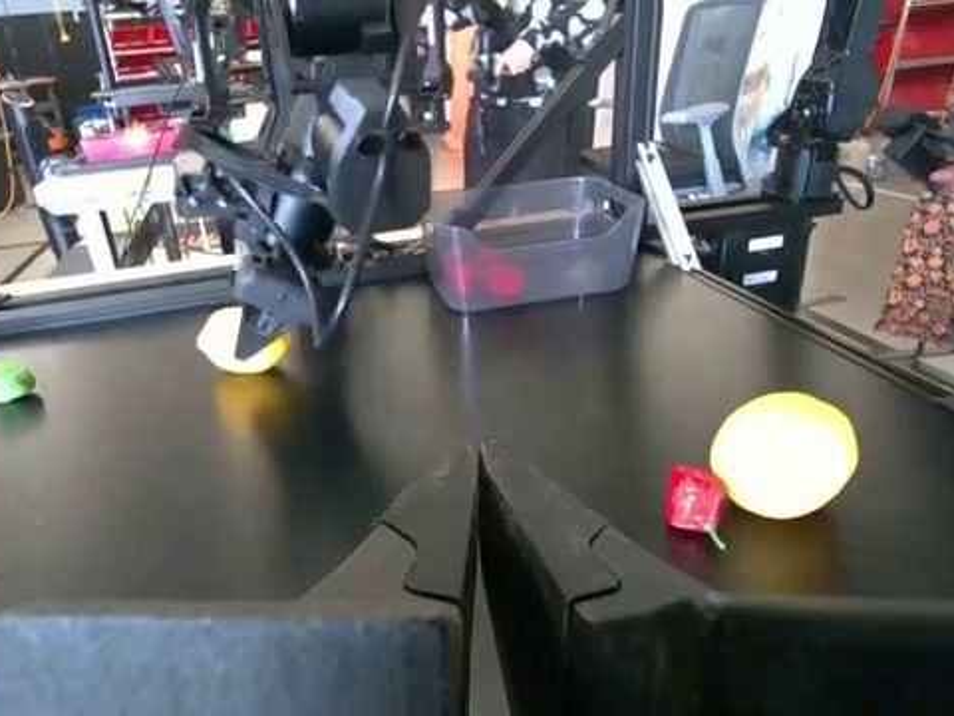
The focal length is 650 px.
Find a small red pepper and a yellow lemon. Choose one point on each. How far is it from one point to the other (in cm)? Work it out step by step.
Small red pepper: pixel (698, 494), depth ≈ 30.6 cm
Yellow lemon: pixel (786, 446), depth ≈ 29.9 cm
Difference across the image ≈ 4.5 cm
Depth difference = 30.6 - 29.9 = 0.7 cm
Distance = sqrt(difference across the image^2 + depth difference^2) = sqrt(4.5^2 + 0.7^2) = 4.6 cm
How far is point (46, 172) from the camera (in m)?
1.56
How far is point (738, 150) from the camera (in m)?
2.23
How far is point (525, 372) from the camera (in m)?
0.48
